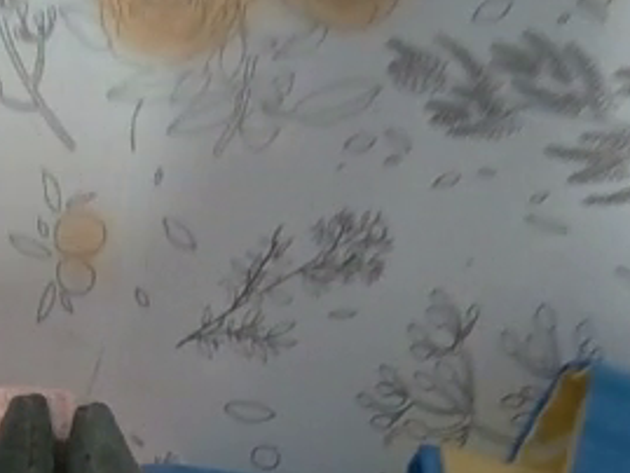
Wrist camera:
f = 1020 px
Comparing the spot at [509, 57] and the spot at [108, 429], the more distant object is the spot at [509, 57].
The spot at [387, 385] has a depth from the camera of 24.6 cm.
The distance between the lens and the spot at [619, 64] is 25.5 cm.
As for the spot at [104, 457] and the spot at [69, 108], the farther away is the spot at [69, 108].
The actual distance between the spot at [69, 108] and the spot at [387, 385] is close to 10.2 cm.
